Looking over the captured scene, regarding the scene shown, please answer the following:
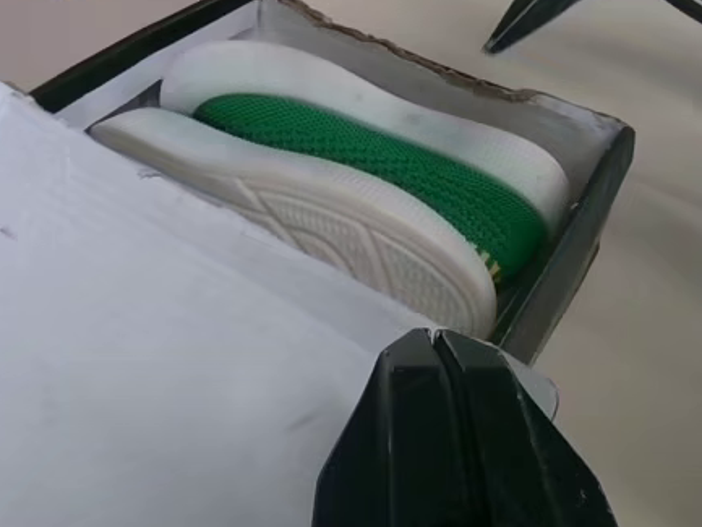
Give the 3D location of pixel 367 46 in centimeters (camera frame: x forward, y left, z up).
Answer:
(25.9, -0.6, 8.5)

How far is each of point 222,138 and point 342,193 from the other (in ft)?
0.158

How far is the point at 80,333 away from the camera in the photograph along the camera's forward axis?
0.170m

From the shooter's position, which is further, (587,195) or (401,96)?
(401,96)

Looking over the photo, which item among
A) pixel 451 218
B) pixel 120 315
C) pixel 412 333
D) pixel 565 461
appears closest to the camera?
pixel 565 461

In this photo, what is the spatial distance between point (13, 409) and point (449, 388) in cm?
14.3

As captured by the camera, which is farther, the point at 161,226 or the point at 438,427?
the point at 161,226

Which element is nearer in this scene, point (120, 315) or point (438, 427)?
point (438, 427)

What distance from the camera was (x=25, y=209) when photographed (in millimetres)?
186

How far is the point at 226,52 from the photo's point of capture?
9.35 inches

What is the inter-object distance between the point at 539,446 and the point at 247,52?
20.4cm

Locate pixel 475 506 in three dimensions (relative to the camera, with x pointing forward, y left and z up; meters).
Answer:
(0.059, -0.012, -0.023)

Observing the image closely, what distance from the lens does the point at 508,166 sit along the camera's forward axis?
22.8 cm

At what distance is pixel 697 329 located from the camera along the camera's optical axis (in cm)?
24.6

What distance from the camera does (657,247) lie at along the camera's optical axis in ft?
0.906

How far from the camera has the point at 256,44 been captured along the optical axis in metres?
0.238

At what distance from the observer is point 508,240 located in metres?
0.215

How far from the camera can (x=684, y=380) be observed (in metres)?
0.229

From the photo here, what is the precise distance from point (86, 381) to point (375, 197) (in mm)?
94

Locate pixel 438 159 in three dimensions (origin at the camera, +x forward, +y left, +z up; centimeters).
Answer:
(22.9, -3.1, 3.6)

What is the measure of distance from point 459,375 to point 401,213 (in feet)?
0.390

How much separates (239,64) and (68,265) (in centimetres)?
10.0

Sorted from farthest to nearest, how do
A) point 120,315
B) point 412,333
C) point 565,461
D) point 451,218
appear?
point 451,218 > point 120,315 > point 412,333 > point 565,461
